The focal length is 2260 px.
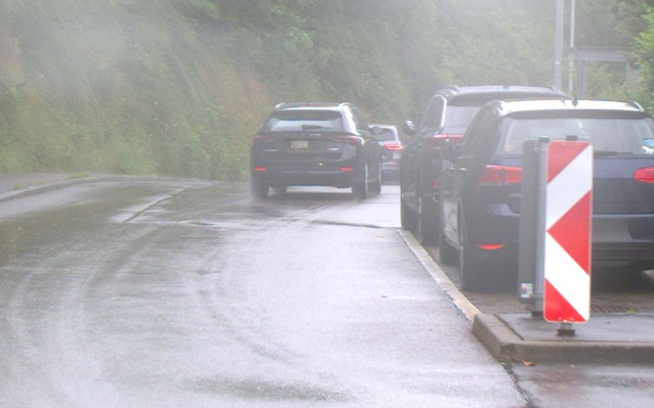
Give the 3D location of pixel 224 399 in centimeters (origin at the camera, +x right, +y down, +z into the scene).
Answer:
(-51, 96, 1116)

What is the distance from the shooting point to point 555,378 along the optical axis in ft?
41.2

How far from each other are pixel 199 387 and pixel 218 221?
925 millimetres

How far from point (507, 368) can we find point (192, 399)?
2176mm

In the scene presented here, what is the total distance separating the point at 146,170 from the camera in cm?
5544

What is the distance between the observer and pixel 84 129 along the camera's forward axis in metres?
49.1

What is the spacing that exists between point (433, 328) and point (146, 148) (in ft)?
142

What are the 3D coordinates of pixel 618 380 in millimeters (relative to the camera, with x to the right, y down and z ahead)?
(1594, 955, 12452)

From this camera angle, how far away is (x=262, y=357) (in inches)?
502

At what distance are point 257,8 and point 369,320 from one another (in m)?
62.0

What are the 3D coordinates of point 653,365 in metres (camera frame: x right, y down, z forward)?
(1.77, 0.87, 12.40)

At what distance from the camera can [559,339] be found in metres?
12.6

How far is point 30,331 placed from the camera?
46.7 feet

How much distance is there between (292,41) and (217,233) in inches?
2651

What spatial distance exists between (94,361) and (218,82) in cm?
5740

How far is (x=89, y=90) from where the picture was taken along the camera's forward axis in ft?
169

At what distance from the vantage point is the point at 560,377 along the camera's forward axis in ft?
40.8

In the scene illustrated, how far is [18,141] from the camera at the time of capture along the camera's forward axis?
132 feet
